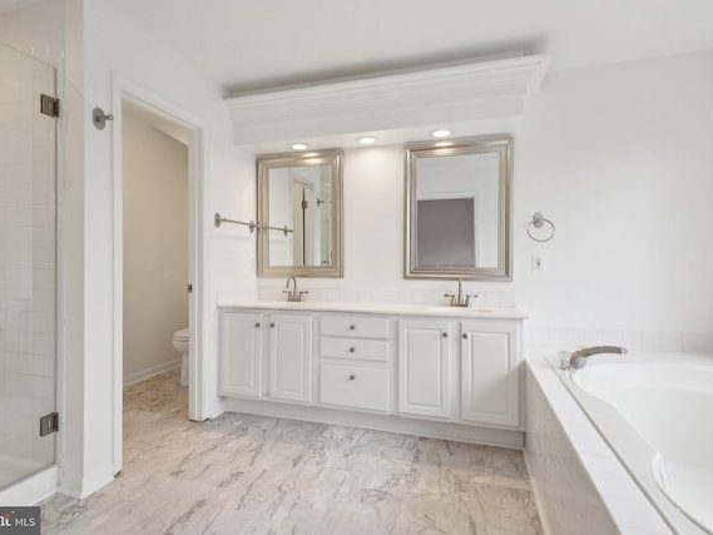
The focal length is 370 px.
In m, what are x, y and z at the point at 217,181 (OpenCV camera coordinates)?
(-0.99, -0.62, 2.65)

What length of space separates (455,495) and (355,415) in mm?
883

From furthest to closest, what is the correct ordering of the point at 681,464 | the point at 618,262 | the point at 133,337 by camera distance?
the point at 133,337
the point at 618,262
the point at 681,464

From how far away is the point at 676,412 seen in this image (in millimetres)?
1725

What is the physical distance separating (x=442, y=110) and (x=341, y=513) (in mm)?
2273

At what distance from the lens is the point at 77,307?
1715 millimetres

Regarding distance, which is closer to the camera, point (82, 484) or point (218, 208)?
point (82, 484)

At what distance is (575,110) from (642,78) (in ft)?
1.29

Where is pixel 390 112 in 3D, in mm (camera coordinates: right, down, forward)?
(223, -1031, 2474)

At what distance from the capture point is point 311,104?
2.58 meters

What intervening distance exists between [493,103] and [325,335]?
5.86 ft

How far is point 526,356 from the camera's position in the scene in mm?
2179

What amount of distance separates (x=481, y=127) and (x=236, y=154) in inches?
70.6

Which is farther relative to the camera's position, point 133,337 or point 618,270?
point 133,337

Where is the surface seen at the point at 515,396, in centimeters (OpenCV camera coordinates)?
(89, 73, 210)

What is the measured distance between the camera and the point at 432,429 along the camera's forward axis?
2.32m

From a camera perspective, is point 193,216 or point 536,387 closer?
point 536,387

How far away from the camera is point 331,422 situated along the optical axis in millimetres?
2503

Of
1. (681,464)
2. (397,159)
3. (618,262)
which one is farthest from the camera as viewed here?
(397,159)

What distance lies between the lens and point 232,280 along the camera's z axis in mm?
2796

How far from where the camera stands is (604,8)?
1.87m

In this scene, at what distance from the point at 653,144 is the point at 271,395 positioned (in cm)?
292

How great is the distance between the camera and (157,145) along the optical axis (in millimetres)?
3542
